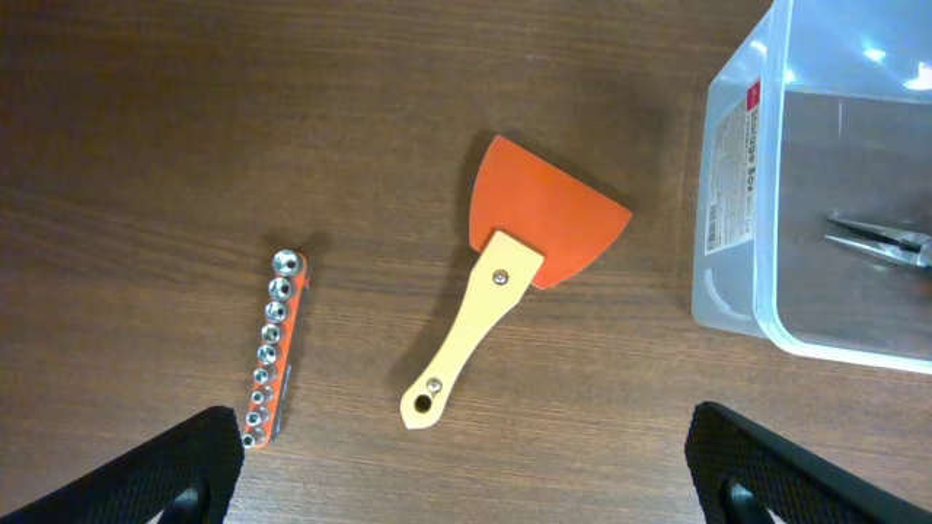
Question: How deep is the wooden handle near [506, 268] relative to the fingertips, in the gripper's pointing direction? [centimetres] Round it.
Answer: About 18 centimetres, forward only.

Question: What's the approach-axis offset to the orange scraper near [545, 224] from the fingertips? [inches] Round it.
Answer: Roughly 8 inches.

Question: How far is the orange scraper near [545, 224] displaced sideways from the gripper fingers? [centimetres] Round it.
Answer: Probably 5 centimetres to the right.

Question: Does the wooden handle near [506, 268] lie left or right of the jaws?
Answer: Confirmed: right.

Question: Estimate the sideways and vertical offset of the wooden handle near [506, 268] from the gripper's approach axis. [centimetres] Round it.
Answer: Go 2 centimetres to the right and 6 centimetres down.

